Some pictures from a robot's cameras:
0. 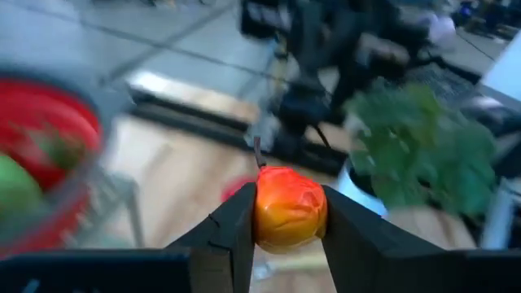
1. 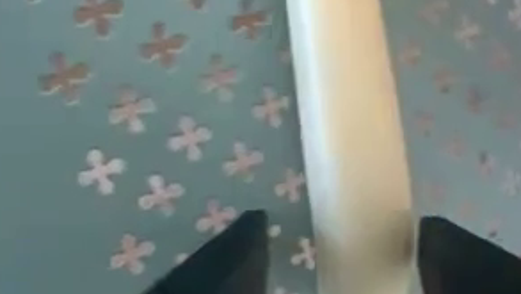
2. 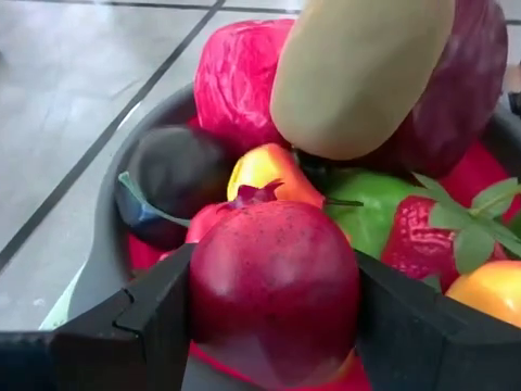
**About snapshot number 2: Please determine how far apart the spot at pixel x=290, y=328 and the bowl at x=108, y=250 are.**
3.6 inches

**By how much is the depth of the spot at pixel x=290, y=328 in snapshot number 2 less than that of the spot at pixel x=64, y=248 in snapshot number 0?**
4.7 inches

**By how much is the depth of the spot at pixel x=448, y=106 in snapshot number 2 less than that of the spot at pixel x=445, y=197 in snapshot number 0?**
6.0 inches

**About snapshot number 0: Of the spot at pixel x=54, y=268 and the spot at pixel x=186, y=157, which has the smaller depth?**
the spot at pixel x=54, y=268

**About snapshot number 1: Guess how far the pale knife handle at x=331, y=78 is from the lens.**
3.7 inches

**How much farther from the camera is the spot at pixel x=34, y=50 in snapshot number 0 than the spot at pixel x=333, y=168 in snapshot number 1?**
81.4 inches

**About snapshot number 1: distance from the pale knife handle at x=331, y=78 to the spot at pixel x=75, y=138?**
1.6 inches

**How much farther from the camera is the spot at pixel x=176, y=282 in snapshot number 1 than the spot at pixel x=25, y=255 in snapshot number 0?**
1.6 inches

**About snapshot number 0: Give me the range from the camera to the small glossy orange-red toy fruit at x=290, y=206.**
3.3 inches

